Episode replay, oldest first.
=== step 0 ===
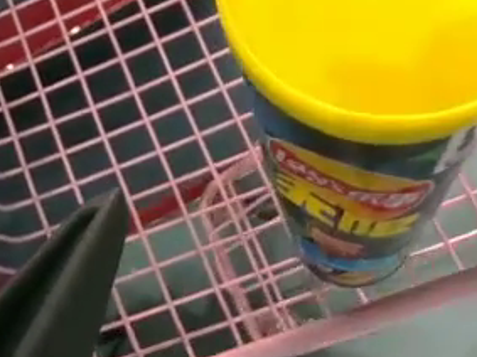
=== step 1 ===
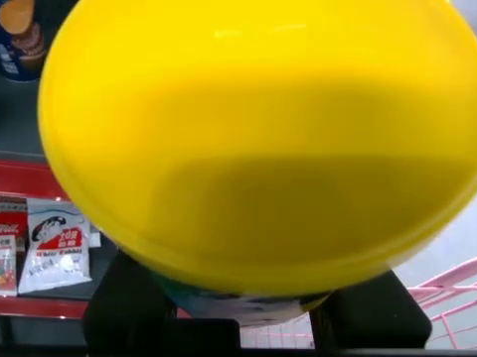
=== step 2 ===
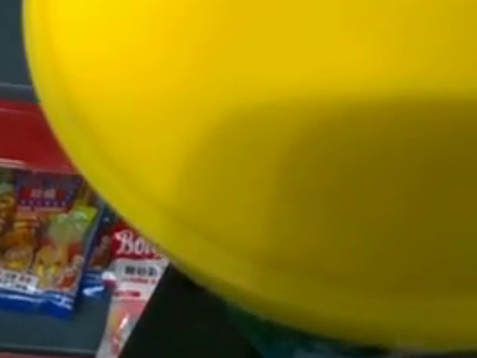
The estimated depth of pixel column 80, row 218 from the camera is 74.5 cm.
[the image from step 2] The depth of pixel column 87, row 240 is 73.2 cm.
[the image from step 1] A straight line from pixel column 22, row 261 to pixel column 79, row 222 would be 13.1 cm long.
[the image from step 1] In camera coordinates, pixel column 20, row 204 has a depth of 69.7 cm.
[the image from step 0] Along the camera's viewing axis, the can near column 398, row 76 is 10.3 cm out.
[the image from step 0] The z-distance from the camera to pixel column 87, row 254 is 10.3 cm.
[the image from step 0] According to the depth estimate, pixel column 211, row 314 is 88.1 cm from the camera.
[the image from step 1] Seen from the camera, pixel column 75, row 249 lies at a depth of 65.9 cm.
